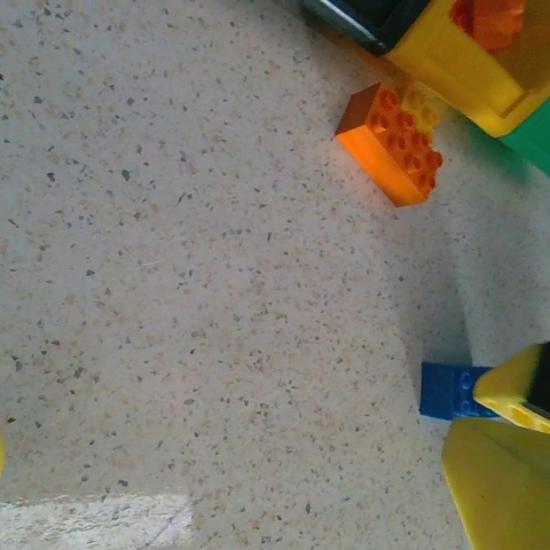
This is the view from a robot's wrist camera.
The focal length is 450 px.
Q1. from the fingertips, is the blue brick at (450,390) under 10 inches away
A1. yes

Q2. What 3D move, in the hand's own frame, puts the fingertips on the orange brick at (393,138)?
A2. right by 3.4 inches, then up by 1.2 inches, then forward by 6.7 inches

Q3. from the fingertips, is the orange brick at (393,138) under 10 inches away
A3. yes

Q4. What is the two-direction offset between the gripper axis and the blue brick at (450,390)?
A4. right by 5.3 inches, then down by 4.2 inches

